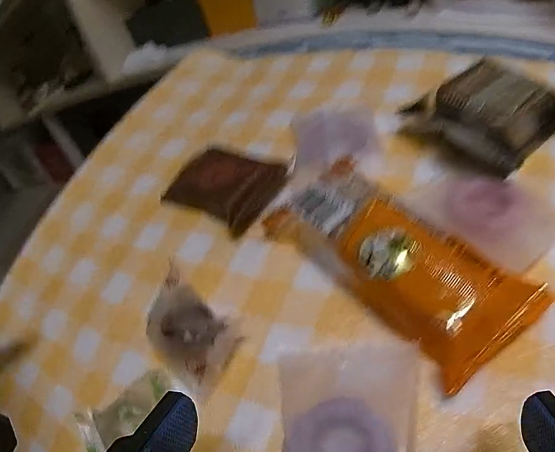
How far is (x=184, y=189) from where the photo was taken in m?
0.248

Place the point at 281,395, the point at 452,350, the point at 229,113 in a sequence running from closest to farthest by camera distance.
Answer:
the point at 452,350 < the point at 281,395 < the point at 229,113

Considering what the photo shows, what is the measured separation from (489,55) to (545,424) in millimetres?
270

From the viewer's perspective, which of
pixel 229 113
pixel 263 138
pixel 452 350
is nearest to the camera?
pixel 452 350

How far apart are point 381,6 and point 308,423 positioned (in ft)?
1.423

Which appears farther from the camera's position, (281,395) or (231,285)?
(231,285)

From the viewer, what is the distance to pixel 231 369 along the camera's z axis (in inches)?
6.46

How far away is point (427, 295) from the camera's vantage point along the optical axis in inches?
5.24

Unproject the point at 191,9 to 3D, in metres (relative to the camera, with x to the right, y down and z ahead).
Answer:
(-0.136, -0.311, 0.496)

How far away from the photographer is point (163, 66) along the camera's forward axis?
20.15 inches

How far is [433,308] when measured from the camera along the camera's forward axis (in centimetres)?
13.0

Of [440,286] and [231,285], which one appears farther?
[231,285]

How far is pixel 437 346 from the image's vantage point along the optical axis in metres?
0.128

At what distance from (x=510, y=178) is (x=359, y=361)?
0.402 ft

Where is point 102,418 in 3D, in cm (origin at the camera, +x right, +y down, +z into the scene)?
(-9.2, 8.9, 16.4)

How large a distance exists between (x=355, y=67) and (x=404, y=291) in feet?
0.695

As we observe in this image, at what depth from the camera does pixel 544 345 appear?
12.1 cm

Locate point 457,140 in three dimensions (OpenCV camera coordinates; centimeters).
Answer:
(8.9, -4.6, 18.3)

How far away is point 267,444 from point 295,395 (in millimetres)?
23

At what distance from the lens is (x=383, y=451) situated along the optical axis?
120 millimetres

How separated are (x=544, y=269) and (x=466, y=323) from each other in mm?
53

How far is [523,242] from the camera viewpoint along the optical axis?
14.9 cm

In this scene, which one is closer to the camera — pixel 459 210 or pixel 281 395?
pixel 281 395
